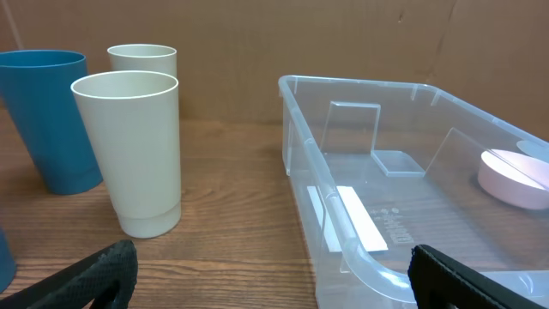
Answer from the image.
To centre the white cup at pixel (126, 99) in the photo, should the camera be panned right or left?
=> left
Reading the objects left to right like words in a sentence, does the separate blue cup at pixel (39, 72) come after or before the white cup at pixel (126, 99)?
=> before
